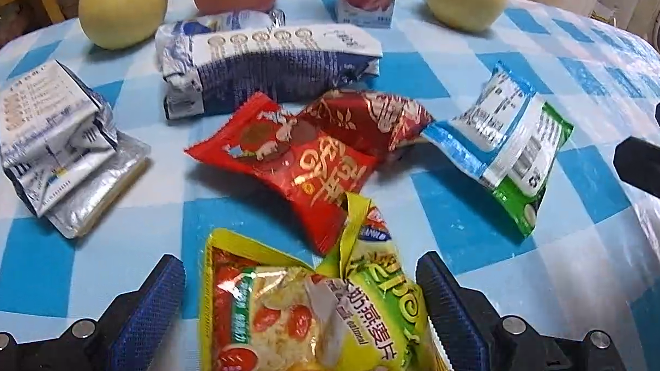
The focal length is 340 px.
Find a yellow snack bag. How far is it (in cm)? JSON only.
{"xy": [293, 336], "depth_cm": 9.2}
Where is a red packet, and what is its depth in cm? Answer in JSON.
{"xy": [375, 122], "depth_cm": 15.7}
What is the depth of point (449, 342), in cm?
8.0
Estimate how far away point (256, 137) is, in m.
0.152
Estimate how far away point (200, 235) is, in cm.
14.0
